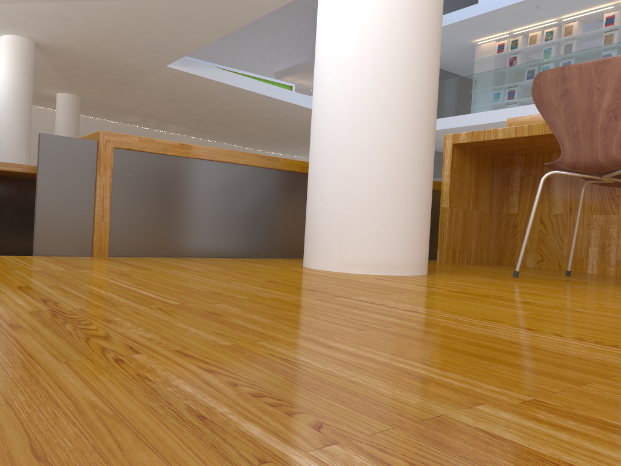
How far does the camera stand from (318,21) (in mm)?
1818

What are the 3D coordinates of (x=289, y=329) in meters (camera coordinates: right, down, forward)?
(-0.03, 0.13, 0.72)

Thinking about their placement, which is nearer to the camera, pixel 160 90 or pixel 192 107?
pixel 160 90

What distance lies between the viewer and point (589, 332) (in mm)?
830

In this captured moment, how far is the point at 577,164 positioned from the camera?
1.72 m

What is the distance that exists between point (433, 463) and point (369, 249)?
4.40 ft

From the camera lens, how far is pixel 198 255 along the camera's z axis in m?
1.99

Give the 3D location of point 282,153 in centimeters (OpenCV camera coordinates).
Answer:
(-78, -224, 1513)

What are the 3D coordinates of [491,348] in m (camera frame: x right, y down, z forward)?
(0.22, 0.14, 0.67)

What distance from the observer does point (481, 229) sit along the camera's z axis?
8.66 feet

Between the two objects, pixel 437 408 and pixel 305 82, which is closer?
pixel 437 408

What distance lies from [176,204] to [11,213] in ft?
8.22

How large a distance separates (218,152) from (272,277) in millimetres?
781

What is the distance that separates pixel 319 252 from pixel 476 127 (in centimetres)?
905

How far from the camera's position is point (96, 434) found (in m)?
0.34

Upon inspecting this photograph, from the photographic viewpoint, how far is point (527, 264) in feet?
8.66

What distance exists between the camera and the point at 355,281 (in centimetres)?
141

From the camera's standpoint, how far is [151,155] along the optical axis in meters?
1.86

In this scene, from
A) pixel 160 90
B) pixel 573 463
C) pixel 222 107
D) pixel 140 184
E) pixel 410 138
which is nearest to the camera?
pixel 573 463

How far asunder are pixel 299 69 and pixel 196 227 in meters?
12.9

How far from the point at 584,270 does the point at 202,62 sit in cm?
773

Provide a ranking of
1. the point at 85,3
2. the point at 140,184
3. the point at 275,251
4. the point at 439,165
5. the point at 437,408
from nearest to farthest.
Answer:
1. the point at 437,408
2. the point at 140,184
3. the point at 275,251
4. the point at 85,3
5. the point at 439,165

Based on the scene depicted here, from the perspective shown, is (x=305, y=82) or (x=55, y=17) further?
(x=305, y=82)
